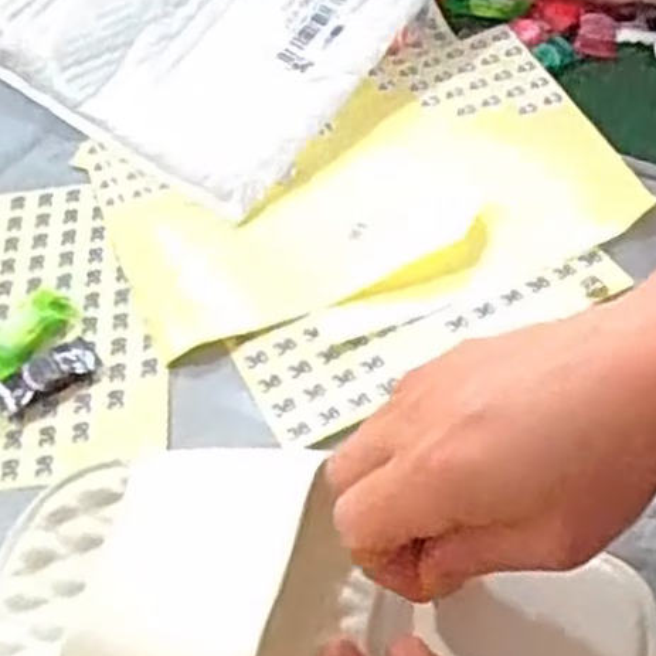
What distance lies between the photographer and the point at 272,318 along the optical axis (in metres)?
0.477

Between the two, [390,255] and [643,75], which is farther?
[643,75]

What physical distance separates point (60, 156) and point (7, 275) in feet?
0.251

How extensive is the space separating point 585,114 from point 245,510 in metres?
0.275

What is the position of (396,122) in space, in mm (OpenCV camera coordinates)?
(35, -106, 545)

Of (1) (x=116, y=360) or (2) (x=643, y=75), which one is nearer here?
(1) (x=116, y=360)

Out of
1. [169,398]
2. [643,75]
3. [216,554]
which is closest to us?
[216,554]

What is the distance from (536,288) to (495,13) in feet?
0.654

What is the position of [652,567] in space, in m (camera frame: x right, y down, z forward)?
(0.117, 0.086, 0.392)

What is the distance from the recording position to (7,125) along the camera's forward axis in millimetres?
568

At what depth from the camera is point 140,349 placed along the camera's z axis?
18.67 inches

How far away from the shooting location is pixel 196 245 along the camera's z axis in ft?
1.663

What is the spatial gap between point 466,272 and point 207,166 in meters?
0.145

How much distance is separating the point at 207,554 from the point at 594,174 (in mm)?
258

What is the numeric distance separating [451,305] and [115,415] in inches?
6.01

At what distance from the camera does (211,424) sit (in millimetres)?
447

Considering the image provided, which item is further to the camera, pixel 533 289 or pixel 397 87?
pixel 397 87

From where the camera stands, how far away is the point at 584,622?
14.75 inches

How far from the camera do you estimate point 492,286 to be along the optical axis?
47.7 cm

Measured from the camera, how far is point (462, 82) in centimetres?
55.3

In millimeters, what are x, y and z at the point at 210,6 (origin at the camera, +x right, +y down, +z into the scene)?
(-66, -180, 584)

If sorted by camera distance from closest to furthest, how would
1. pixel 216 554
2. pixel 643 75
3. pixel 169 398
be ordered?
1. pixel 216 554
2. pixel 169 398
3. pixel 643 75

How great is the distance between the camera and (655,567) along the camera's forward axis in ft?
1.286
